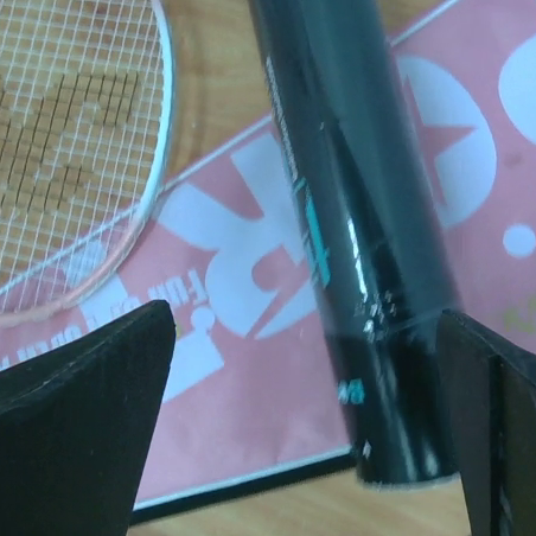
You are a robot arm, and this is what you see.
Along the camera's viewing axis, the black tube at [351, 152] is 22.4cm out.
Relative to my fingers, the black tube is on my right.
